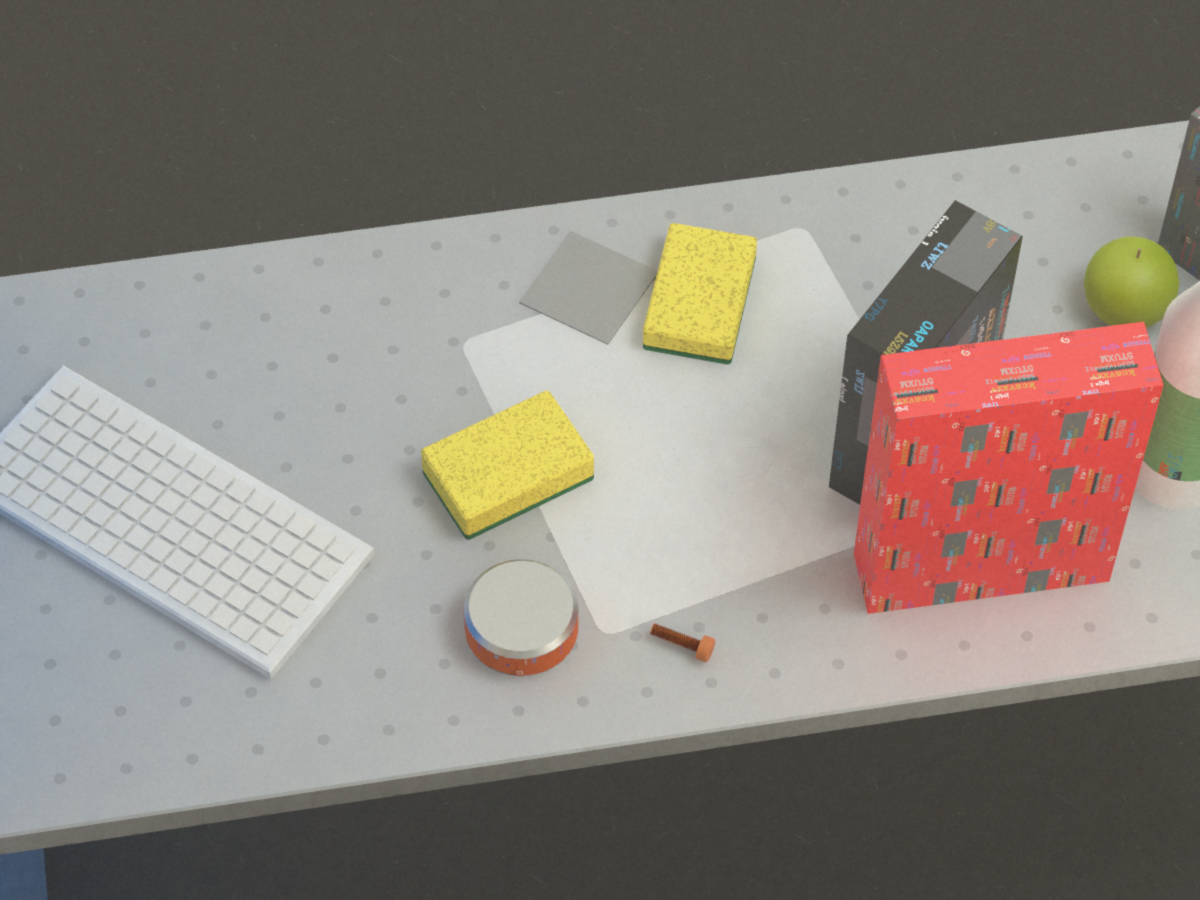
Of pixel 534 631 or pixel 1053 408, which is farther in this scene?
pixel 534 631

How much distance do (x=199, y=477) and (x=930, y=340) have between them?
573 mm

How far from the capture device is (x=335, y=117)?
3409 mm

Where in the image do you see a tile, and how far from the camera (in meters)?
[588, 287], 2.529 meters

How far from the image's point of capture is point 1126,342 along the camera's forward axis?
2.182 metres

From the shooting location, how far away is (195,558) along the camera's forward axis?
237.6 cm

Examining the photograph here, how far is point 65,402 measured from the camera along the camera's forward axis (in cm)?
245.3

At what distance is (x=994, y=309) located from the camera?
2346 mm

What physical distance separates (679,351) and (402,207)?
911 millimetres

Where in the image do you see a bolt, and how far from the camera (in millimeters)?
[686,641], 2340 millimeters

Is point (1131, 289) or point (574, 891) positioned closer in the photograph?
point (1131, 289)

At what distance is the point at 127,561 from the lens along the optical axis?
2371 mm

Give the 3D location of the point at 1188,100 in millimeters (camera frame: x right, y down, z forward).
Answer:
(639, -380, 3428)

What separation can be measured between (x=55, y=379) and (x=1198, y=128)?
0.905 metres

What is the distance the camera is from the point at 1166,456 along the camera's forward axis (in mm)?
2369

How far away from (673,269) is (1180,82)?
1125 millimetres

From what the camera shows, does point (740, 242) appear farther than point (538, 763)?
Yes

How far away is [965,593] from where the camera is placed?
2364mm

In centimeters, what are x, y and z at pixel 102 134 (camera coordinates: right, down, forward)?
(-53.5, -33.9, 339.4)
